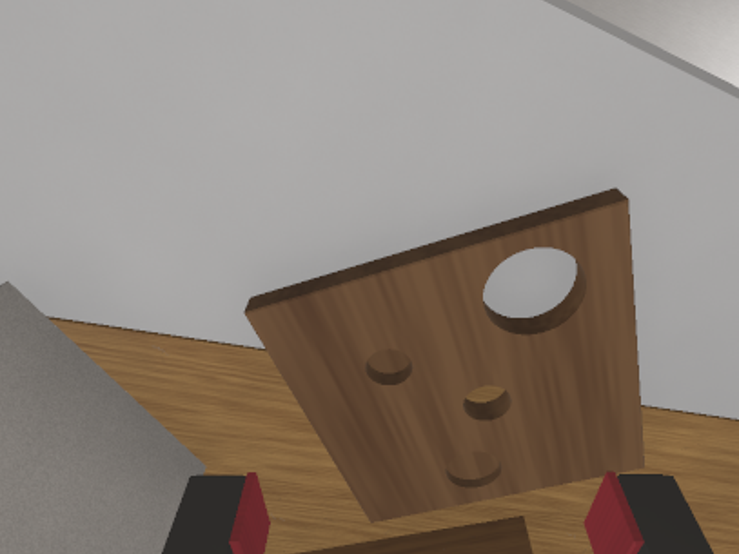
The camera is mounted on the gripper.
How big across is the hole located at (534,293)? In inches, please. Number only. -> 1.1
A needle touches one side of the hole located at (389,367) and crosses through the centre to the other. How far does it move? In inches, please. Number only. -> 0.6
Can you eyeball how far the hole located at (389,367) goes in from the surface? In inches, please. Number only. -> 0.2
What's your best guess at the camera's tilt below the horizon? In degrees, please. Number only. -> 60
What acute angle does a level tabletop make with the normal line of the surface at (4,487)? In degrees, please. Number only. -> 0
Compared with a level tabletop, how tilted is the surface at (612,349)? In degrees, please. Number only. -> 0
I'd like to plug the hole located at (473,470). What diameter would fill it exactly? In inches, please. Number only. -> 0.8
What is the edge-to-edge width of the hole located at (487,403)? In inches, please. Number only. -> 0.6
